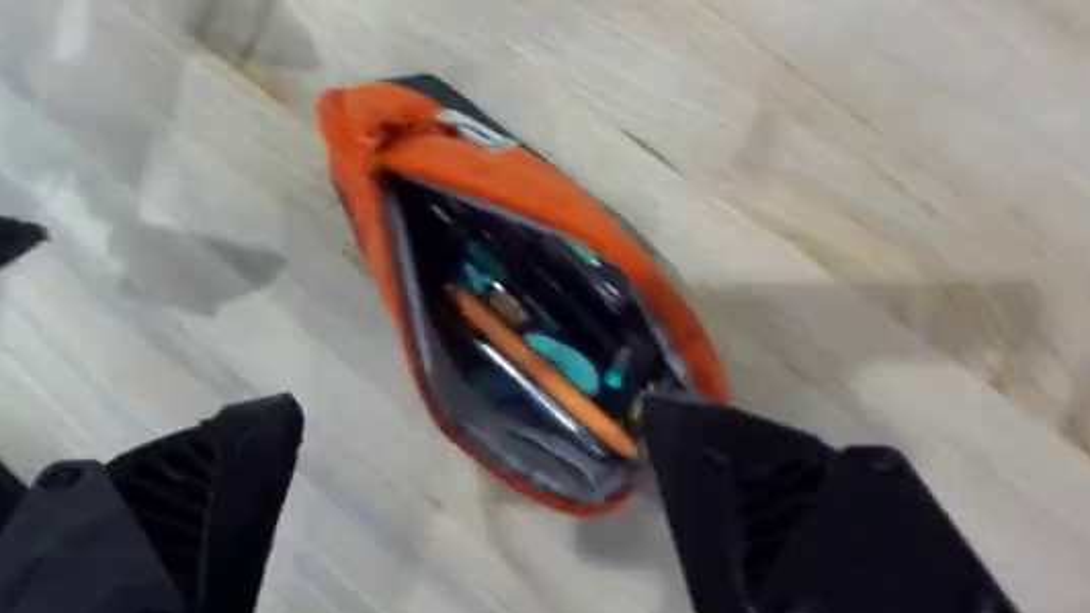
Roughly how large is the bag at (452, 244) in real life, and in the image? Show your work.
Real span ~ 20.2 cm
Edge pixels: (317, 107), (636, 432)
Apparent span = sqrt((636 - 317)**2 + (432 - 107)**2) = 455 px
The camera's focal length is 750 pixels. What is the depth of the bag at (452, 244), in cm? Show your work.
Depth = focal length * real span / apparent span = 750 * 20.2 / 455 = 33.3 cm
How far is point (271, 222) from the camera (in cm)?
41.5
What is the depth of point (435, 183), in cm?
29.1
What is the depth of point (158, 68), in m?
0.426
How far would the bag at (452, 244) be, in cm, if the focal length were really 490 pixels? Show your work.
Depth = focal length * real span / apparent span = 490 * 20.2 / 455 = 21.8 cm
